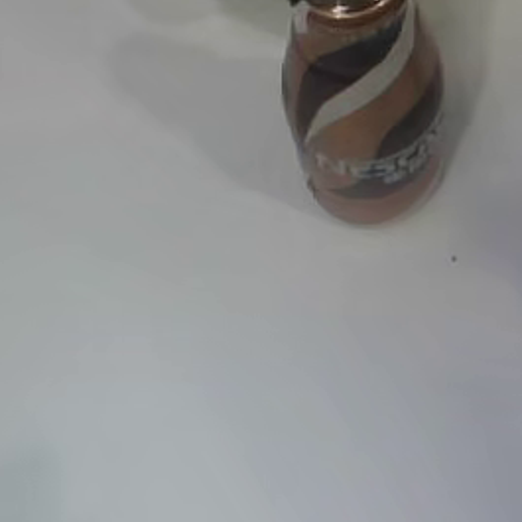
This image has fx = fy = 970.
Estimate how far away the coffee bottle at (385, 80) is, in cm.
32.9
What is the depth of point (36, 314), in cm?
41.1
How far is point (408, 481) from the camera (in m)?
0.380
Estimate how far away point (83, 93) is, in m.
0.432
